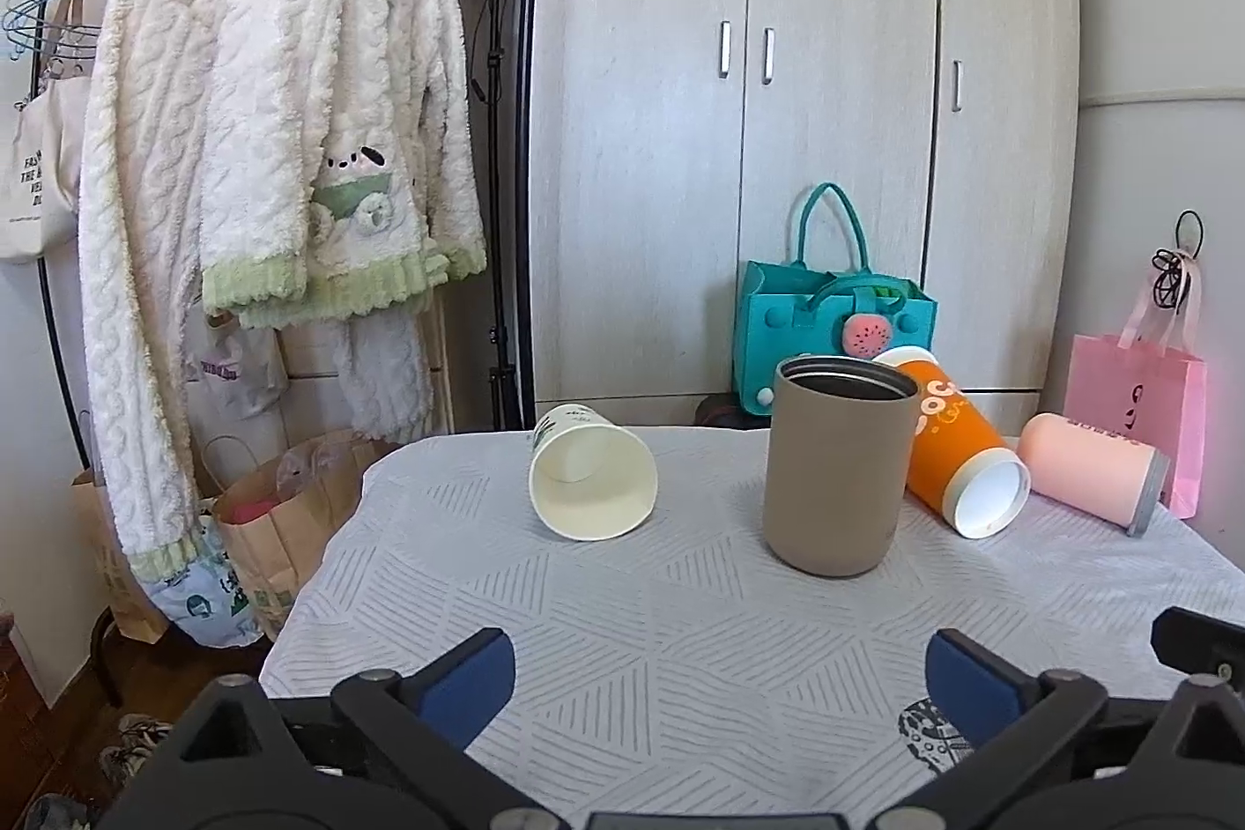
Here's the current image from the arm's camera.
If the gripper were directly over the orange cup @ [967, 472] but should be over the white paper cup @ [589, 472], which way should it shift to correct the error, left or right?
left
With columns numbered from the left edge, is the column shift that would bring the tan tumbler @ [844, 416] to the centre negative or positive?
negative
Scanning the picture left to right like English text, which would you reach first, the pink tumbler @ [1108, 476] or the tan tumbler @ [844, 416]?
the tan tumbler
From the viewpoint of someone facing the lens, which side is the orange cup @ [967, 472] on when compared to the white paper cup @ [589, 472], right or left?
left
Would cropping away the right half of this picture keep the pink tumbler @ [1108, 476] in view?
no
